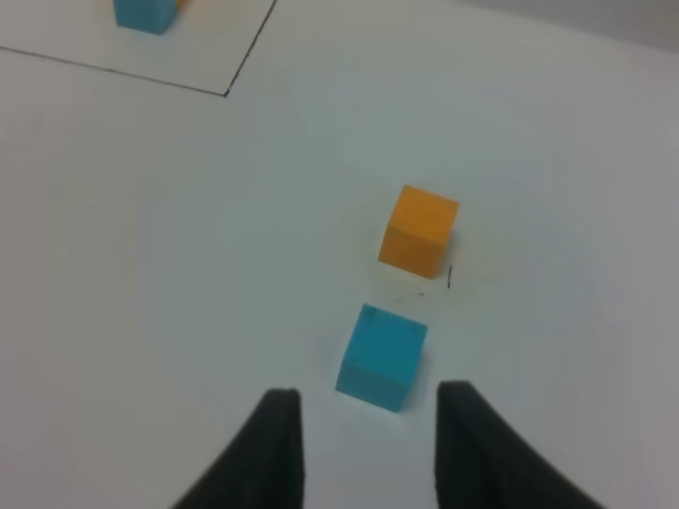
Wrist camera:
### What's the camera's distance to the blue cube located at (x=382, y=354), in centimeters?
36.1 centimeters, roughly.

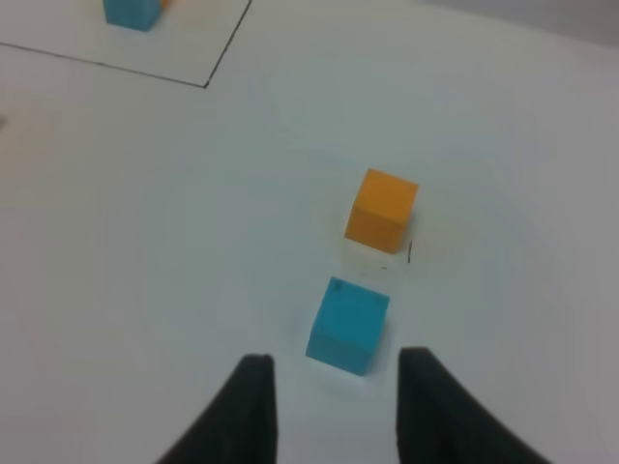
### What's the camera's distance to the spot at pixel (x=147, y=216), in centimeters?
43.7 centimeters, roughly.

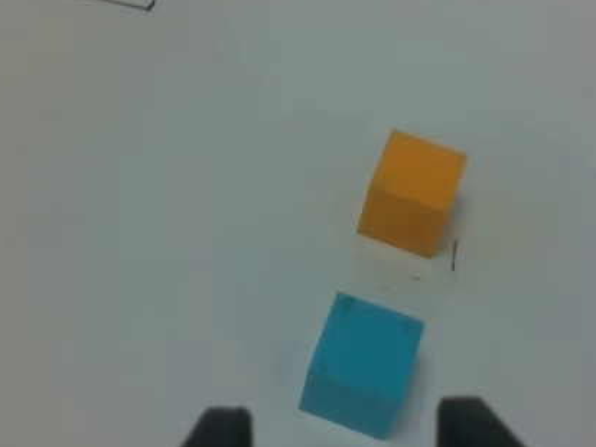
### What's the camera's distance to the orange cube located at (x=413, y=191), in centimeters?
41.9 centimeters, roughly.

